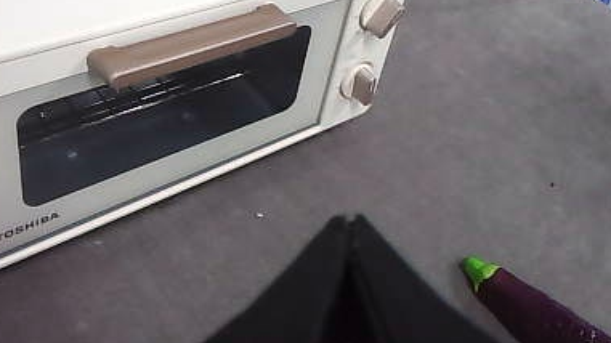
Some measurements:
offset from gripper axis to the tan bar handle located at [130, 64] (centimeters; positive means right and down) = [-12.4, 5.9]
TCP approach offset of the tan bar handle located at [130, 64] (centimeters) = 28.9
